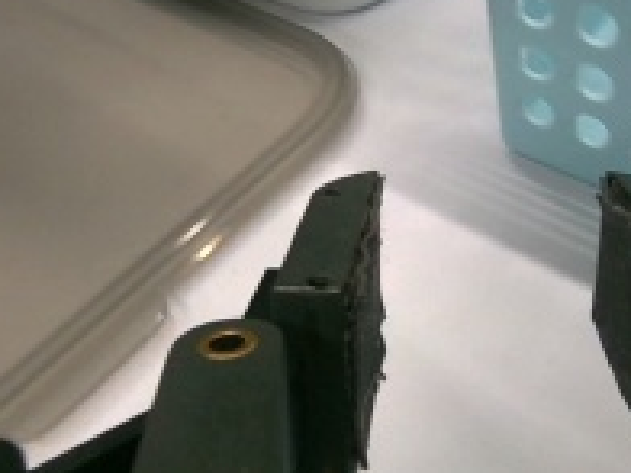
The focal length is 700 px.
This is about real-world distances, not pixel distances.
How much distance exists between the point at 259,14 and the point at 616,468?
0.612 feet

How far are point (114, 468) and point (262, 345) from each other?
17 mm

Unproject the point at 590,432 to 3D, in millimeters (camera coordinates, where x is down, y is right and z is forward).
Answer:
(40, 56, 138)

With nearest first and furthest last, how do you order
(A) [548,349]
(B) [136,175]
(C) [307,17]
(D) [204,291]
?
(A) [548,349] → (D) [204,291] → (B) [136,175] → (C) [307,17]

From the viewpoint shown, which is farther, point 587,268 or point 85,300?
point 85,300

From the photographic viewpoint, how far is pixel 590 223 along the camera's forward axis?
16.9 centimetres

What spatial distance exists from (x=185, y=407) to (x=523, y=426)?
0.10 metres

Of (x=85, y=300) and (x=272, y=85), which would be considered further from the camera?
(x=272, y=85)

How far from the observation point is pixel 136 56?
0.26 meters

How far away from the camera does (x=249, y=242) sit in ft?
0.63

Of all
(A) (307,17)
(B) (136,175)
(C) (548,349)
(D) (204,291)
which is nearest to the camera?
(C) (548,349)

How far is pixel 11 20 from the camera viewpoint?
0.29m

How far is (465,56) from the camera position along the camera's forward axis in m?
0.22

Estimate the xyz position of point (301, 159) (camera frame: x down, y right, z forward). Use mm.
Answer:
(-23, -4, 205)

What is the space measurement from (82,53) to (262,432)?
0.24 metres

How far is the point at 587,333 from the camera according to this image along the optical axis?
15.2 centimetres

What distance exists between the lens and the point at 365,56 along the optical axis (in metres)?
0.23

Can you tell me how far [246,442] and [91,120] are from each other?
7.91 inches

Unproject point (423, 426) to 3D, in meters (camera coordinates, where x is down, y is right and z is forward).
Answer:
(0.040, 0.023, 0.149)

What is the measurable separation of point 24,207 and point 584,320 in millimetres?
162

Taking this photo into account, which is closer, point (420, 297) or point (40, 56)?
point (420, 297)

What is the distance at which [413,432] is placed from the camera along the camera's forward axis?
5.84 inches

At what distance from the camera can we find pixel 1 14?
0.30m
